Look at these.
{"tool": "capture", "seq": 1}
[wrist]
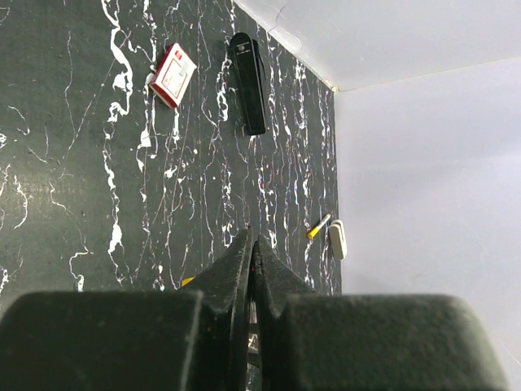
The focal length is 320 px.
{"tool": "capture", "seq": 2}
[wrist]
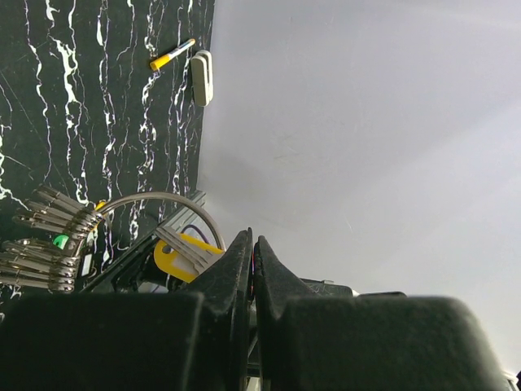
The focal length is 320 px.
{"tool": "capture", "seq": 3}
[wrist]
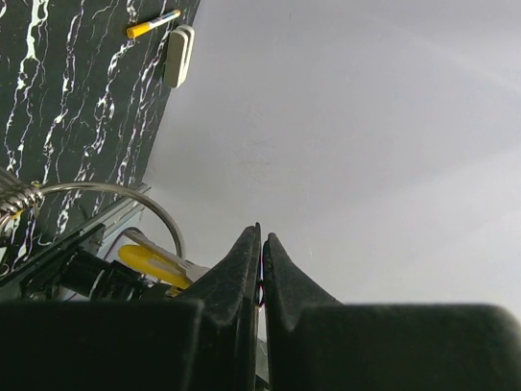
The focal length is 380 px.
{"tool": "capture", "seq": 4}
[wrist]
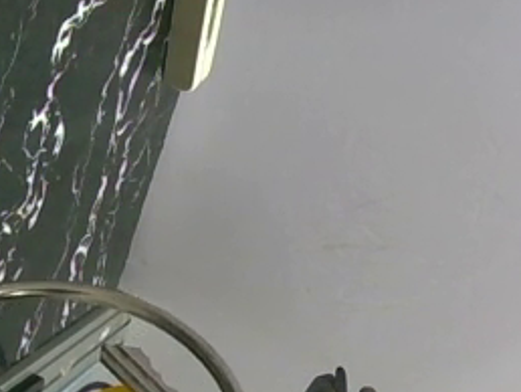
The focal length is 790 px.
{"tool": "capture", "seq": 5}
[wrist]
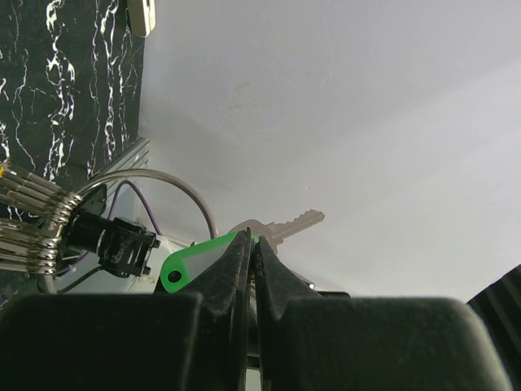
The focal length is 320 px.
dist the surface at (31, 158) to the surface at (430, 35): 25.0 in
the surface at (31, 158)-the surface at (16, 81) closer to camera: The surface at (16, 81)
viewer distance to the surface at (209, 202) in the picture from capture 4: 31.9 in
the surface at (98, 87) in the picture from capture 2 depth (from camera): 15.1 in
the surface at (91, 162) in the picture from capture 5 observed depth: 21.4 in
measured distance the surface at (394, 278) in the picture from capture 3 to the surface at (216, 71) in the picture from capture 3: 22.7 in
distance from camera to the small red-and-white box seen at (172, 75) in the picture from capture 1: 14.5 in
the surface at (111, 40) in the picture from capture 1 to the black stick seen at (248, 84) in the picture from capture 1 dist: 9.0 in
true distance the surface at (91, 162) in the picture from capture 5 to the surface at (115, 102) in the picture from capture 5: 4.5 in
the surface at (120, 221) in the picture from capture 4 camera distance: 29.3 in
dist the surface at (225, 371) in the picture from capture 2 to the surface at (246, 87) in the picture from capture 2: 28.0 in
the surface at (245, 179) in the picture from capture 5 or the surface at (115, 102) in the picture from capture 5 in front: The surface at (115, 102) in the picture from capture 5
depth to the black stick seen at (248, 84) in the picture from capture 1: 19.6 in
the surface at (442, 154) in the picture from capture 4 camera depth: 29.0 in
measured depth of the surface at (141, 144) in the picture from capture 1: 13.4 in
